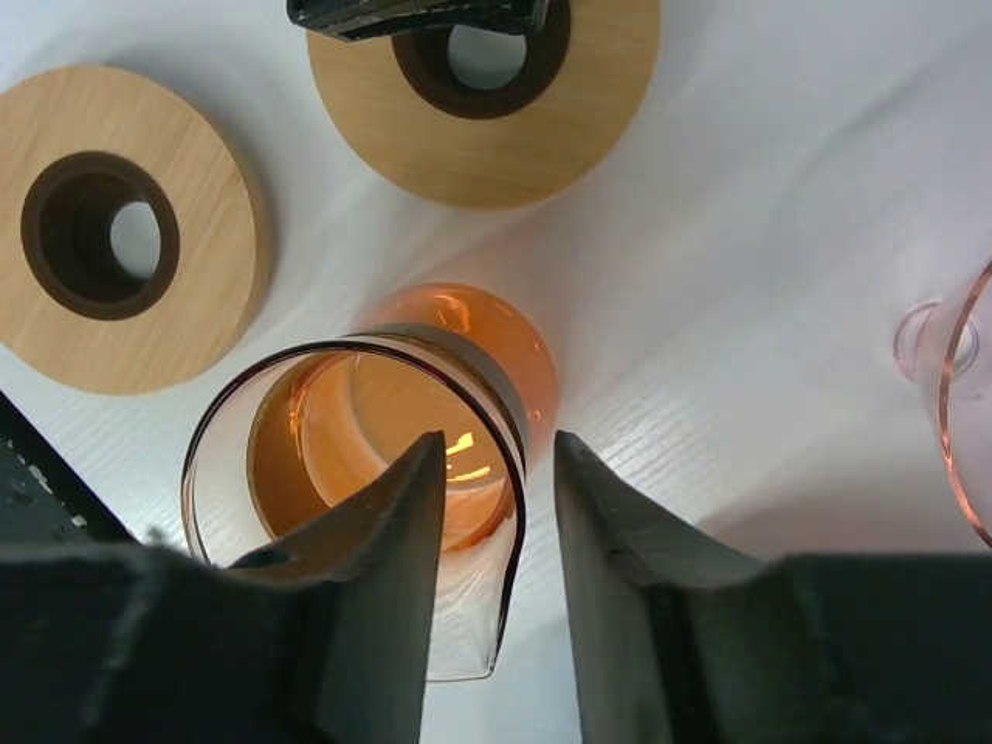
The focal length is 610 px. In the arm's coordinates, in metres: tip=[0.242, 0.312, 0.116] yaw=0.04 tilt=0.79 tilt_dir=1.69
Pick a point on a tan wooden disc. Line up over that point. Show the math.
Tan wooden disc: at (98, 138)
Going straight down, the gripper lands at: (519, 393)
Gap right in the image ≈ -0.151 m
Gap up in the image ≈ 0.096 m
Image right, in the arm's axes = (cos(yaw), sin(yaw)) = (cos(0.04), sin(0.04)) = (0.999, 0.040)
Image up, in the arm's axes = (-sin(yaw), cos(yaw)) = (-0.040, 0.999)
Move = gap right × image right + gap up × image up = -0.151 × (0.999, 0.040) + 0.096 × (-0.040, 0.999) = (-0.155, 0.090) m
Goal = tip + move = (0.242, 0.312) + (-0.155, 0.090) = (0.087, 0.402) m
Length of the move = √((-0.155)² + 0.090²) = 0.179 m
Lined up to begin with (within 0.02 m)? 0.179 ≥ 0.02, so no
